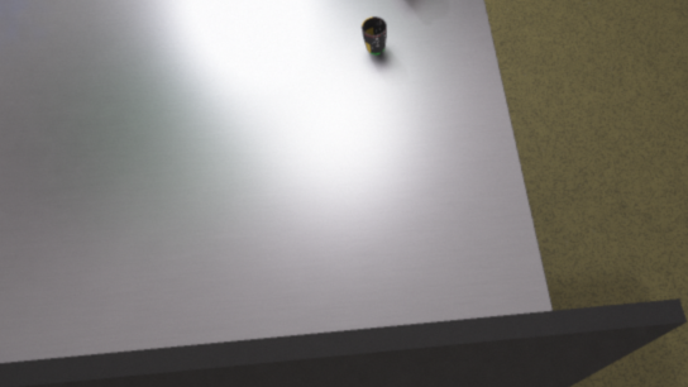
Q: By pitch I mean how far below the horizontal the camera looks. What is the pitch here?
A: Around 64°.
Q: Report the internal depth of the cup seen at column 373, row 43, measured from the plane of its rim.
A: Around 5.3 cm.
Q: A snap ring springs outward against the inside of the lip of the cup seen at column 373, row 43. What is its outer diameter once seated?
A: Around 4.4 cm.
